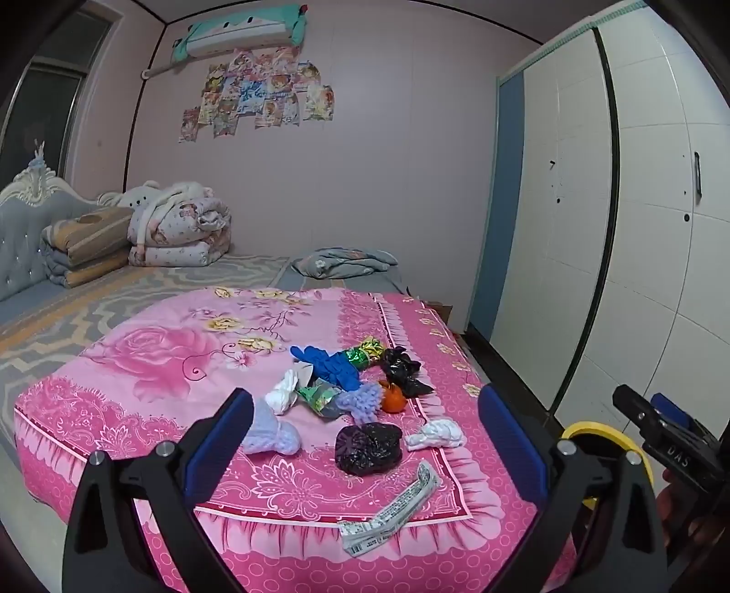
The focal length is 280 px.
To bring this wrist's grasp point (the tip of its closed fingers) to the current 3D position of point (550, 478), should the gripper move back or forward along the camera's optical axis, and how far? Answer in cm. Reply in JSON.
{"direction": "back", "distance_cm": 7.6}

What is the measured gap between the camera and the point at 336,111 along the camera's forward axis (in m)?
1.554

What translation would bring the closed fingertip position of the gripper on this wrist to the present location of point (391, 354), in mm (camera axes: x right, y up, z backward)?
(52, -49, -411)

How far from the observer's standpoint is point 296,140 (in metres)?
1.622

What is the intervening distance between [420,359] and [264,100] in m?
2.013

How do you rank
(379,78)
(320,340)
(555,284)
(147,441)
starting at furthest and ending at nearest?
(379,78) > (555,284) > (320,340) > (147,441)

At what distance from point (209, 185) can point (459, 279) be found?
1.989 metres

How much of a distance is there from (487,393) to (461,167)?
6.590ft

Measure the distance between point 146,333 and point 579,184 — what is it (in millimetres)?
1634

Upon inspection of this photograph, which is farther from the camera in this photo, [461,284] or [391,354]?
[461,284]

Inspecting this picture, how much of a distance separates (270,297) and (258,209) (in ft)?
3.847

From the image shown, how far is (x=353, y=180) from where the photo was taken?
5.705 ft

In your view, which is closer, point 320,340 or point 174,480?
point 174,480

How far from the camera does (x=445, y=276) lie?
6.475ft

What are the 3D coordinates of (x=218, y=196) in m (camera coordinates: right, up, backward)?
(-1.073, 0.838, -1.731)

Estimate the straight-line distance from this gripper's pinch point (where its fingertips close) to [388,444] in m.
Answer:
0.197

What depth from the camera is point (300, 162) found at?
1.682 meters

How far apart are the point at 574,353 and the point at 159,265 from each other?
2177 mm

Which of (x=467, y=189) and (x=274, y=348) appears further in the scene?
(x=467, y=189)

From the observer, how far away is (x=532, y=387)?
3.920 ft

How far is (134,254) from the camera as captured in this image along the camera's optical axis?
1275mm

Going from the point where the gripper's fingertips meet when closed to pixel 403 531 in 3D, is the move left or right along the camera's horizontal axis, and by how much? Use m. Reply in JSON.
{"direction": "right", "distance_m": 0.039}

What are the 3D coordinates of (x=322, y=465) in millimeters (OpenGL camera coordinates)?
(-50, -184, -297)

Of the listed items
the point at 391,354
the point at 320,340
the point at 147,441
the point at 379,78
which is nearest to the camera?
the point at 147,441

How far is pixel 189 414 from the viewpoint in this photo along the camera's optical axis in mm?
340

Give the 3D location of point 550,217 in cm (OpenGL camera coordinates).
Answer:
(92.4, 46.3, -111.7)

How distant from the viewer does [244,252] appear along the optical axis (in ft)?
6.189
